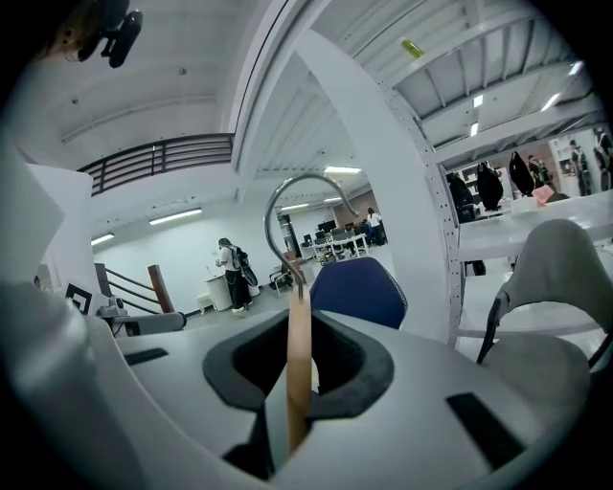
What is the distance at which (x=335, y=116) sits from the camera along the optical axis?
1837 mm

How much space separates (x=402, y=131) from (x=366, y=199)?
596.4 centimetres

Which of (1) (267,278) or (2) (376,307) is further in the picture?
(1) (267,278)

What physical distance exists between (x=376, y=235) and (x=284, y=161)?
15.328 ft

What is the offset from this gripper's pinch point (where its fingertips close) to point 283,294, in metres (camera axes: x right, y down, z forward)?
(-0.477, 1.159, 3.041)

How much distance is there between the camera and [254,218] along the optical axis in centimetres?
397.4

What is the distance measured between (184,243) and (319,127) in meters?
3.862

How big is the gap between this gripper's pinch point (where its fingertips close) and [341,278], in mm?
582

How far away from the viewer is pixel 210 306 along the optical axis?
303.2 centimetres

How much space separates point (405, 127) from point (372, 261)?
60.9 centimetres

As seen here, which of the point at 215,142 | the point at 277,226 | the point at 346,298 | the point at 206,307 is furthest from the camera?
the point at 277,226

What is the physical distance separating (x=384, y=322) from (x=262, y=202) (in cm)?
428.8

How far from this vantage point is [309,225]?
6.702 metres

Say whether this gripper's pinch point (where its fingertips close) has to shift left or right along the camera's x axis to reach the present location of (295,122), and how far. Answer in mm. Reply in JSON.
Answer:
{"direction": "left", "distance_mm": 140}

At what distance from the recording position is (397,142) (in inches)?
18.31

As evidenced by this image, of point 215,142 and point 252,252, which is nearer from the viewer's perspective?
point 215,142

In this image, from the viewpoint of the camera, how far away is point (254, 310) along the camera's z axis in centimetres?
256.8

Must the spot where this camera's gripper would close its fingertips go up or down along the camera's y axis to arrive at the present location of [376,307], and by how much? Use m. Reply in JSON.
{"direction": "down", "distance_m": 0.223}

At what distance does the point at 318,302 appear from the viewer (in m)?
0.668

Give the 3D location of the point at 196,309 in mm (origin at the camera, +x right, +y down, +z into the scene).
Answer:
(-2654, 1683, 2851)

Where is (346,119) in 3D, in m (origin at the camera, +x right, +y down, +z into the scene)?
(0.209, -0.623, 0.593)

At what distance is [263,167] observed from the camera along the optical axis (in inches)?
111.02

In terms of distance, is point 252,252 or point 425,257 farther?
point 252,252

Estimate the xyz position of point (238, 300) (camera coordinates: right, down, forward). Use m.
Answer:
(-1.372, 1.207, 2.672)

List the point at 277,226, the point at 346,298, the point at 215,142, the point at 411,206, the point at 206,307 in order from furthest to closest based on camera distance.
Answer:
1. the point at 277,226
2. the point at 206,307
3. the point at 215,142
4. the point at 346,298
5. the point at 411,206

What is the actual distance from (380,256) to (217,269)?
467.0 centimetres

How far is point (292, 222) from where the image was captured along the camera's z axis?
632.7 cm
